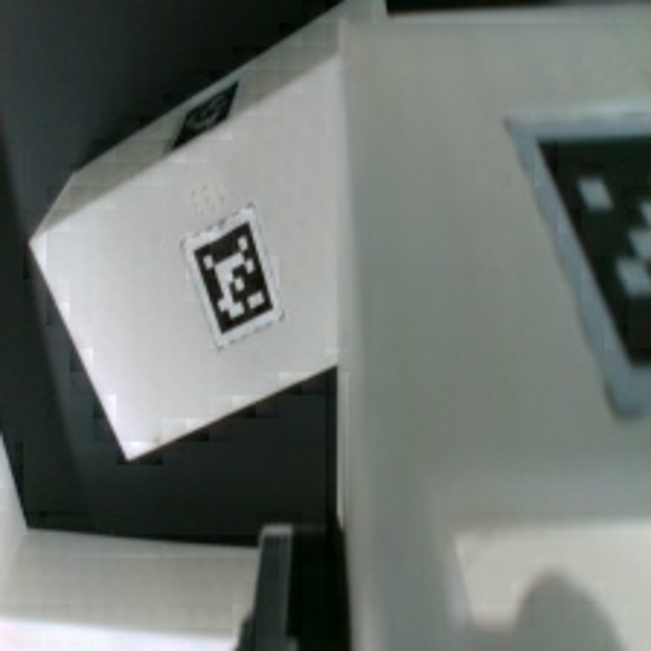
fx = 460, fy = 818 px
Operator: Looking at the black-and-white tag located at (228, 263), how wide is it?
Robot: 24 mm
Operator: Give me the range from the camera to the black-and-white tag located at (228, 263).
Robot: 149 mm
